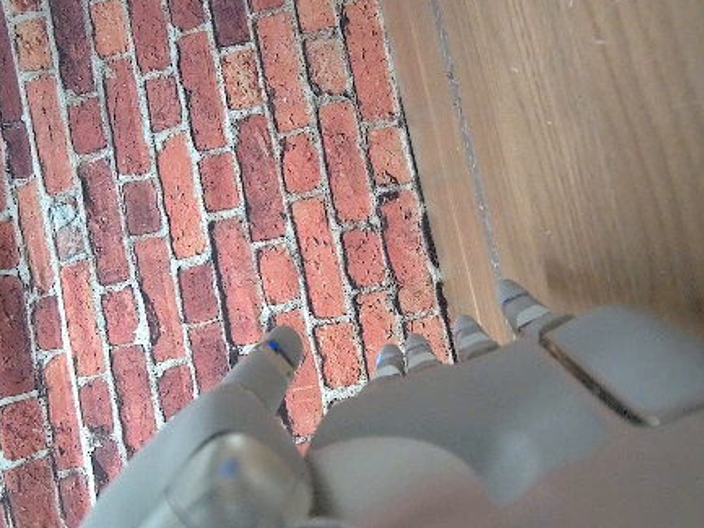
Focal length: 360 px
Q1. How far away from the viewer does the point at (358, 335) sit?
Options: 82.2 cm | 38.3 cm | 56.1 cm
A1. 56.1 cm

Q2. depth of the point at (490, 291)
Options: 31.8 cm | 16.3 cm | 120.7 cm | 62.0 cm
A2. 31.8 cm

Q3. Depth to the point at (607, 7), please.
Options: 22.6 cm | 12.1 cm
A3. 12.1 cm

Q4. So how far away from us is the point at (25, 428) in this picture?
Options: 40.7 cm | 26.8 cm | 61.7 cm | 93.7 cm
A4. 61.7 cm

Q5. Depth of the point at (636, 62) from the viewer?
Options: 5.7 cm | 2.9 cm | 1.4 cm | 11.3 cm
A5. 11.3 cm

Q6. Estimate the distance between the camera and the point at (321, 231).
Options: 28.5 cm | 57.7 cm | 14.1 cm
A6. 57.7 cm

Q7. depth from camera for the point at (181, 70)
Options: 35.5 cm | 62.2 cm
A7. 62.2 cm

